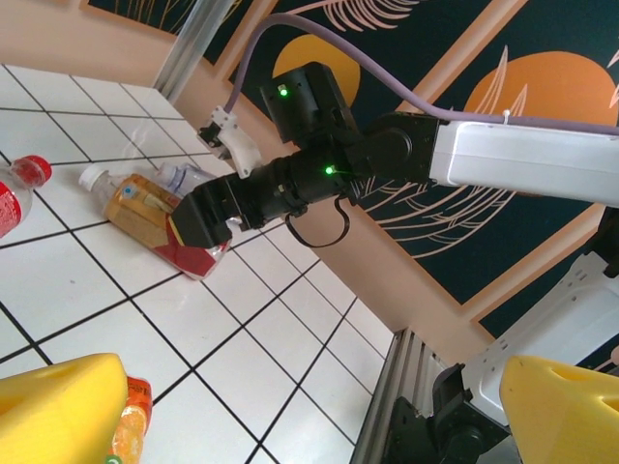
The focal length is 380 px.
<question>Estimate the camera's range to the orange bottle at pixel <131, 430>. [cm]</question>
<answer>25.6</answer>
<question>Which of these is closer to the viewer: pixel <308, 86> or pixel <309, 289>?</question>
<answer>pixel <308, 86></answer>
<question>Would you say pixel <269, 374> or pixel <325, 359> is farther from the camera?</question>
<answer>pixel <325, 359></answer>
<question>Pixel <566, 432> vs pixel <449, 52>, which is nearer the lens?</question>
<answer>pixel <566, 432></answer>
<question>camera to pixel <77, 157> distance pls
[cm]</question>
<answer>49.9</answer>
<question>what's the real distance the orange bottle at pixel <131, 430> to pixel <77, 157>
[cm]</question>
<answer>38.4</answer>
